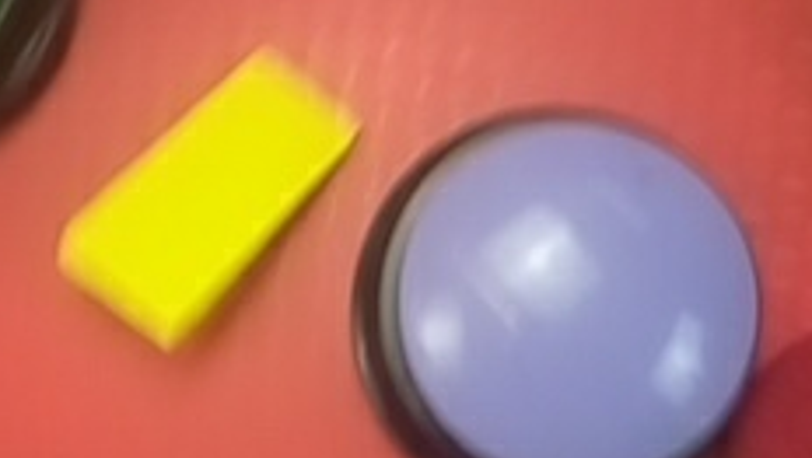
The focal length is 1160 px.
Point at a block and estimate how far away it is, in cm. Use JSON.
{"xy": [187, 218], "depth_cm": 24.9}
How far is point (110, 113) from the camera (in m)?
0.266
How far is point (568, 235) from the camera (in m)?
0.233
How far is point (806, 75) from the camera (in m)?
0.266
